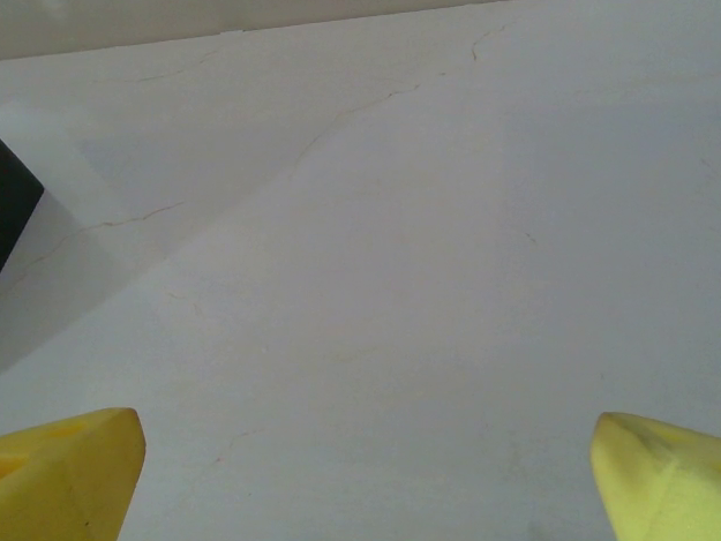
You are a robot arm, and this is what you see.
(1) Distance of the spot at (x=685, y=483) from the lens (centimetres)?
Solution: 6.8 centimetres.
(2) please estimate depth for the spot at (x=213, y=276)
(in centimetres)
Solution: 22.0 centimetres.
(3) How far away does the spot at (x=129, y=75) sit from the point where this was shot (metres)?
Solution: 0.387 metres.
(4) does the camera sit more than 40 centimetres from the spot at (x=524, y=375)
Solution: No.
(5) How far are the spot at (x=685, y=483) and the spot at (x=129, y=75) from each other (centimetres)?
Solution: 45.2 centimetres.
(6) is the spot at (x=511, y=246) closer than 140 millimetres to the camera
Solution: No.
